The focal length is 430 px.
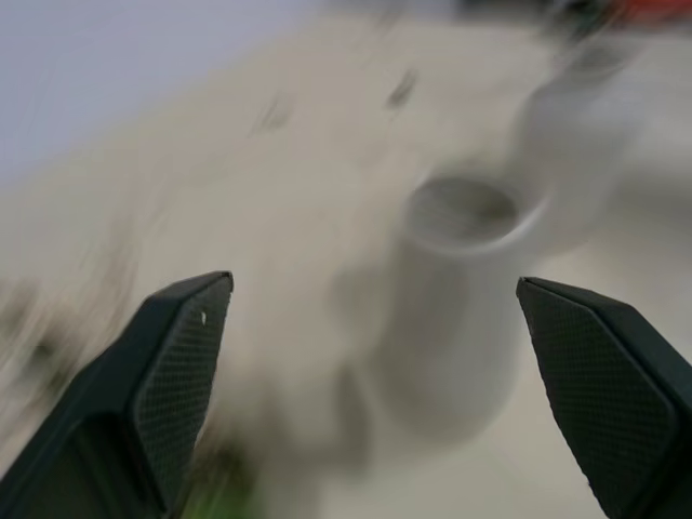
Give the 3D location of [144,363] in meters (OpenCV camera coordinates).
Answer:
(-0.030, 0.015, 0.063)

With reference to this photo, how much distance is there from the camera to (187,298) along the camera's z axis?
0.077 m

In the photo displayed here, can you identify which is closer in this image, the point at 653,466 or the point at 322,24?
the point at 653,466

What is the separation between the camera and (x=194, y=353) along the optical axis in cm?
7.8

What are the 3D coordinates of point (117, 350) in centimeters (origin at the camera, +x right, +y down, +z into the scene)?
(-3.5, 1.4, 6.5)

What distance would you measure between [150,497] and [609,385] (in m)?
0.076

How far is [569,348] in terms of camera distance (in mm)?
81

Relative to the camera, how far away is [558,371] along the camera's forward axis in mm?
85

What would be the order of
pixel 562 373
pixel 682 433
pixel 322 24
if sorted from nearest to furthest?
1. pixel 682 433
2. pixel 562 373
3. pixel 322 24

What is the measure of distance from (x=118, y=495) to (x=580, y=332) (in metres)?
0.081

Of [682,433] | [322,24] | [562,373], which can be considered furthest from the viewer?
[322,24]

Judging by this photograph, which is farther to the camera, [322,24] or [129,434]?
[322,24]

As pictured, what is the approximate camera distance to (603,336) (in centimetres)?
7.1

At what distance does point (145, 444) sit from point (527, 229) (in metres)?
0.148

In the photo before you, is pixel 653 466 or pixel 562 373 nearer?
pixel 653 466

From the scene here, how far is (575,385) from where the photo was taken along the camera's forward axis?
79 millimetres

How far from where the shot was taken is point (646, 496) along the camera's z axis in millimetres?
62

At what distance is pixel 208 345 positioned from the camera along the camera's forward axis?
86 mm

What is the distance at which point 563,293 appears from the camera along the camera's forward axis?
8.6 cm

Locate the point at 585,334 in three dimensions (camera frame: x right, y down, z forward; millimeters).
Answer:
(43, 13, 76)

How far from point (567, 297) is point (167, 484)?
0.080 meters
